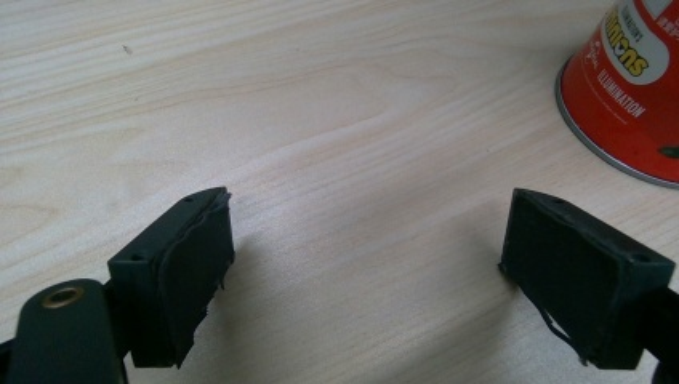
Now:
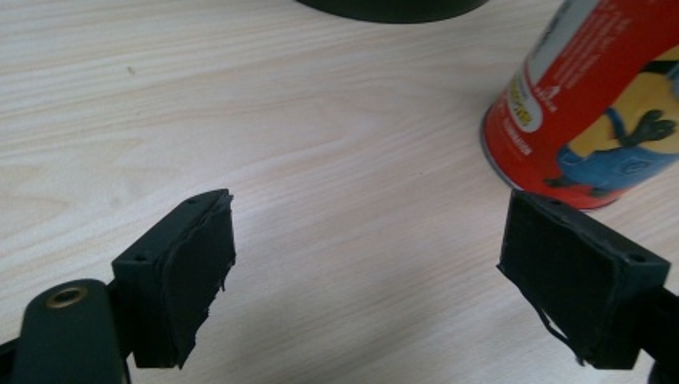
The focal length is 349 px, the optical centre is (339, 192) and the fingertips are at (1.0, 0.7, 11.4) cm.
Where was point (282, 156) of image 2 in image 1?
[312, 138]
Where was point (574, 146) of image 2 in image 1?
out of view
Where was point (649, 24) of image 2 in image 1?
out of view
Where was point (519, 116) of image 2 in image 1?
[627, 63]
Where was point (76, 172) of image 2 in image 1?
[65, 171]
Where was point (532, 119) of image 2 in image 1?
[650, 65]
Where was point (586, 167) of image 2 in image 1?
out of view
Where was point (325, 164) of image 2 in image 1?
[366, 145]
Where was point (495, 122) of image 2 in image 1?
[582, 78]
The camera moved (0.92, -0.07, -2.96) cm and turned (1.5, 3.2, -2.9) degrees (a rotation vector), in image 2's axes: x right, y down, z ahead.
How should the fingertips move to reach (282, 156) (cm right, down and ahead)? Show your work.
Same point in image 1: (312, 138)
Lens distortion: small
Corrected for the turn = (312, 138) rotated by (-1.5, -3.2, 2.9) degrees = (295, 145)
Shift in x = 295 - 282 = 13 px
Pixels from centre = 295 - 339 = -44 px
Depth = (focal length × move right - pixels from centre × move ahead) / shift = (349 × 0.92 - (-44) × (-2.96)) / 13 = (321.08 - 130.24) / 13 = 190.84 / 13 = 14.7 cm
Right of the camera = (x - centre x) × depth / focal length = (282 - 339) × 14.7 / 349 = -2.4 cm
Down from the camera = (y - centre y) × depth / focal length = (156 - 192) × 14.7 / 349 = -1.5 cm
From the fingertips = (right, down, depth) - fingertips = (-2.4, -1.5, 14.7) - (1.0, 0.7, 11.4) = (-3.4, -2.2, 3.3) cm
Would closing now pinch that exact spot? no
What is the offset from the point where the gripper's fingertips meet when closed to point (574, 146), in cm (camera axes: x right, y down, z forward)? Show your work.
Same point in image 1: out of view, so can't triangulate
Estimated depth ≈ 12.2 cm
Right of the camera = (x - centre x) × depth / focal length = (574 - 339) × 12.2 / 349 = 8.2 cm
Down from the camera = (y - centre y) × depth / focal length = (146 - 192) × 12.2 / 349 = -1.6 cm
From the fingertips = (right, down, depth) - fingertips = (8.2, -1.6, 12.2) - (1.0, 0.7, 11.4) = (7.2, -2.3, 0.8) cm
Would closing now pinch that exact spot? no
